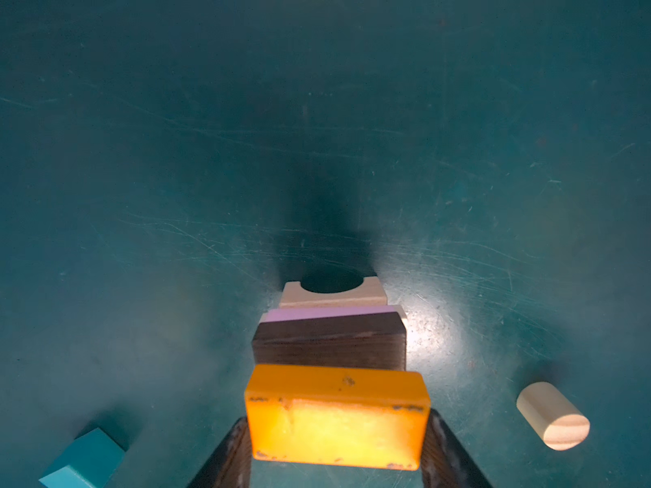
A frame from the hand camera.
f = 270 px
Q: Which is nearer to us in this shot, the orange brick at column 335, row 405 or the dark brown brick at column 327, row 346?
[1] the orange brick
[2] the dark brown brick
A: 1
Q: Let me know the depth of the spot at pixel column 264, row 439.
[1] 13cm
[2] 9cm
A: 2
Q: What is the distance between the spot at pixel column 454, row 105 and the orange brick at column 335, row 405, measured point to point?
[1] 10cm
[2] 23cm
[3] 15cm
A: 3
